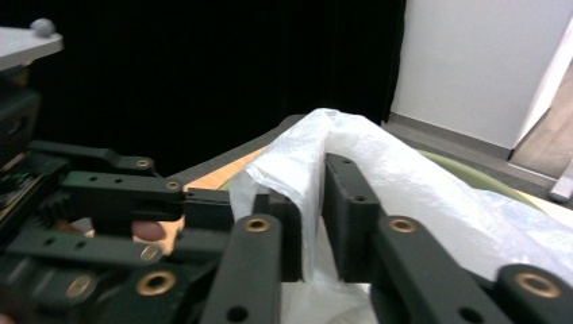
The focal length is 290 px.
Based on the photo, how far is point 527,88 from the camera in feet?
4.655

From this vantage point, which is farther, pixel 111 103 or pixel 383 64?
pixel 383 64

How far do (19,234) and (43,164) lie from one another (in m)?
0.030

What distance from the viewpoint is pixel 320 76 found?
1.571m

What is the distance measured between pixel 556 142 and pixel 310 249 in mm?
2282

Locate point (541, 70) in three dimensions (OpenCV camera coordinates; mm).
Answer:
(1187, -423, 1357)

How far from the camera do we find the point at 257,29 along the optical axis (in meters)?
1.325

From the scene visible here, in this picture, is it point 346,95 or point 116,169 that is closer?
point 116,169

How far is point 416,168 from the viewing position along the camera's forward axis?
0.109 metres

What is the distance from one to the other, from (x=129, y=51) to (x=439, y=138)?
66.77 inches

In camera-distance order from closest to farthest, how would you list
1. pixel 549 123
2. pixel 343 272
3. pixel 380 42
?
pixel 343 272
pixel 380 42
pixel 549 123

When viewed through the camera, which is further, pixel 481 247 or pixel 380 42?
pixel 380 42

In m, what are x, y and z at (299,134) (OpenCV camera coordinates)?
(0.005, -0.011, 0.114)

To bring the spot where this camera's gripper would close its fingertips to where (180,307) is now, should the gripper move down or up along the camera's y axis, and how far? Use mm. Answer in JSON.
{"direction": "down", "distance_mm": 19}

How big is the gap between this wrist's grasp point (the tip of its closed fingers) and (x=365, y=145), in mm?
26

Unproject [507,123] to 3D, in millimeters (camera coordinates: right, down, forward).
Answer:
(1170, -202, 1539)

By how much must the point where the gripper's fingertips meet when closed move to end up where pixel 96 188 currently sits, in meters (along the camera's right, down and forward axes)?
(-0.093, 0.005, 0.017)

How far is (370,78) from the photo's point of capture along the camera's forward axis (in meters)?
1.575

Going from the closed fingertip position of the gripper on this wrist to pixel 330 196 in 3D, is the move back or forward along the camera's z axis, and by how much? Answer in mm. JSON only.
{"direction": "back", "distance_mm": 23}

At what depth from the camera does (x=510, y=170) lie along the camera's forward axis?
1534 millimetres

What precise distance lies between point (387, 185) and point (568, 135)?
93.61 inches

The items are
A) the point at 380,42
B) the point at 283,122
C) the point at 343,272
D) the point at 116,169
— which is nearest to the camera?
the point at 343,272

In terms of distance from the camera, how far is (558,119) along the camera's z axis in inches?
77.10

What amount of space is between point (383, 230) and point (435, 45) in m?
1.868

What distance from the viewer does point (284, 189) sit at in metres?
0.084

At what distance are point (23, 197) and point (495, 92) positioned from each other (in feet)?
6.163

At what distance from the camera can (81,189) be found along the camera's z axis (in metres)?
0.128
